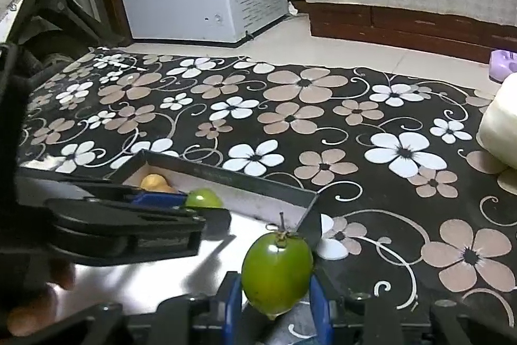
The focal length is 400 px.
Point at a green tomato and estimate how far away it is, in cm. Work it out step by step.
Pixel: (277, 270)
Edge pixels: (254, 306), (299, 238)
Apparent size = √((299 - 254)² + (306 - 238)²) = 82 px
True size ≈ 2.9 cm
Depth = focal length · true size / apparent size = 400 · 2.9 / 82 = 14.1 cm
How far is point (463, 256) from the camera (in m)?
0.253
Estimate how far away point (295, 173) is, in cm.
34.9
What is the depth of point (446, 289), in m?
0.237
